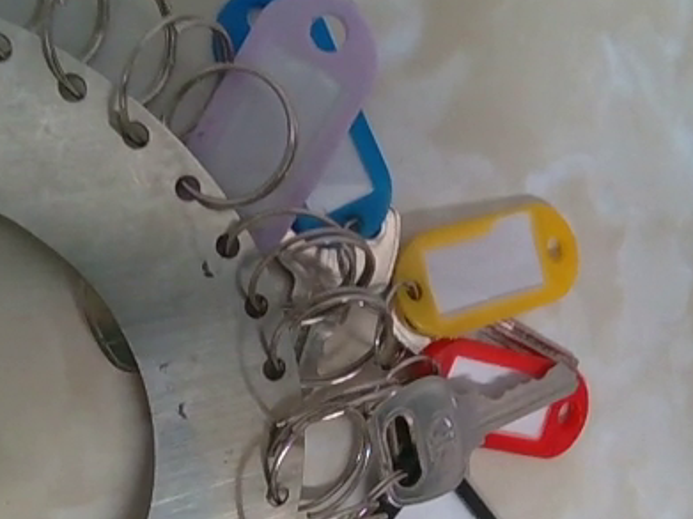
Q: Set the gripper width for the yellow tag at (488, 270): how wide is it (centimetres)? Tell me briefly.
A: Measured across, the yellow tag at (488, 270) comes to 2.2 cm.
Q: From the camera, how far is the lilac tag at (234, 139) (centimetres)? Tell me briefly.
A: The camera is separated from the lilac tag at (234, 139) by 12.4 cm.
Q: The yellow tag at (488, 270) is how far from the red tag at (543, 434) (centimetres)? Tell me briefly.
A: Straight-line distance, the red tag at (543, 434) to the yellow tag at (488, 270): 4.0 cm.
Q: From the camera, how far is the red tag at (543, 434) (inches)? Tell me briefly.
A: The camera sees the red tag at (543, 434) at a depth of 6.2 in.
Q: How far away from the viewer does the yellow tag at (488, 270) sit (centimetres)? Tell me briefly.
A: The yellow tag at (488, 270) lies at roughly 14.8 cm from the camera.
